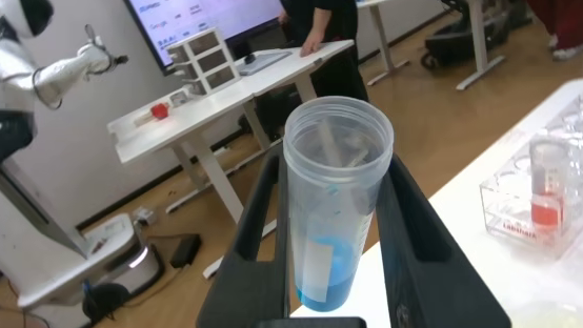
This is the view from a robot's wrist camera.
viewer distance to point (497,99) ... 2.08 meters
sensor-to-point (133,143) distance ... 1.49 meters
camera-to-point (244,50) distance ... 2.90 meters
